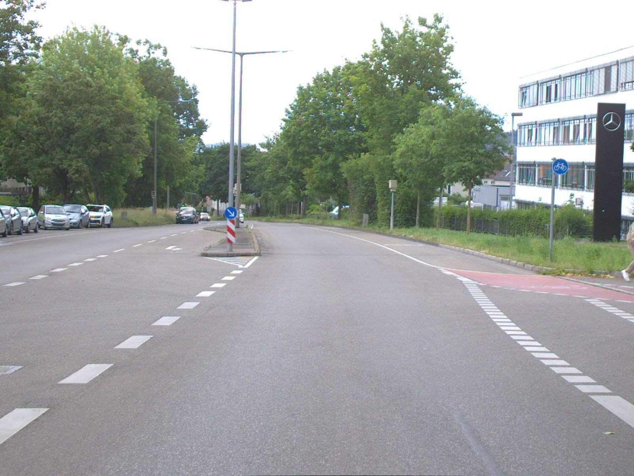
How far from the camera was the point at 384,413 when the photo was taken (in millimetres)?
10017

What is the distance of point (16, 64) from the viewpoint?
55963 mm

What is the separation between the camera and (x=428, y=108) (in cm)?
7969

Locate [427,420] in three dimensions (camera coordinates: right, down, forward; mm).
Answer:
(785, 1288, 9632)

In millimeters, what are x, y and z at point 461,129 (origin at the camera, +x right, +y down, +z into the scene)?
(6343, -4754, 59662)

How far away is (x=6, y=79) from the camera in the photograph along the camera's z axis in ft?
193

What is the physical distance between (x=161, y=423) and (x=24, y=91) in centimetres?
4971

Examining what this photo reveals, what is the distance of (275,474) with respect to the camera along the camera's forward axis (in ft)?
25.3

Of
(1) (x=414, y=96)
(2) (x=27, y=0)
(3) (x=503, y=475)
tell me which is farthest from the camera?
(1) (x=414, y=96)

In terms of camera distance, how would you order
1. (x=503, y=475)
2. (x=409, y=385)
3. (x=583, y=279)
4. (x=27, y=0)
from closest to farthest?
(x=503, y=475) → (x=409, y=385) → (x=583, y=279) → (x=27, y=0)

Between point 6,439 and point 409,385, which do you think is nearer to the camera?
point 6,439

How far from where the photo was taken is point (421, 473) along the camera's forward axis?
7.79m

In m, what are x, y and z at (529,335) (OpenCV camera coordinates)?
(2.62, 1.19, 16.65)

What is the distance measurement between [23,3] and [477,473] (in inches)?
2022

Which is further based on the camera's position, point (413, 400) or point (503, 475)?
point (413, 400)

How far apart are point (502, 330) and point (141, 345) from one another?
4.89 m

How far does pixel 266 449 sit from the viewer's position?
8505 millimetres

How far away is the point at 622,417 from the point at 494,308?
11441 mm

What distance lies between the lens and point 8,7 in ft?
188

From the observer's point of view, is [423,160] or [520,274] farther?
[423,160]

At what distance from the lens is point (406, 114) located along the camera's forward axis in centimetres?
7981

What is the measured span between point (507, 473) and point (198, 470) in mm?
1793

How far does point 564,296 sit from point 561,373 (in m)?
12.5
